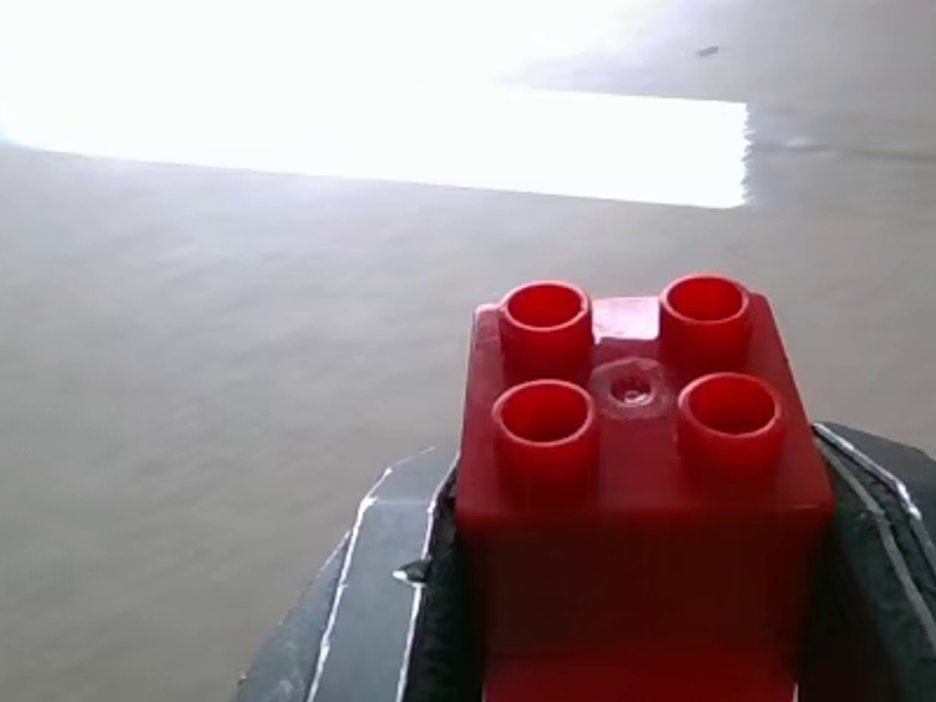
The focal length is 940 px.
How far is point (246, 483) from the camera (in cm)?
14.0
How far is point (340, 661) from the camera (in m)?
0.063
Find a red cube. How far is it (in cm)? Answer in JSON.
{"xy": [644, 501], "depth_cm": 7.4}
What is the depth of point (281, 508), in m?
0.135
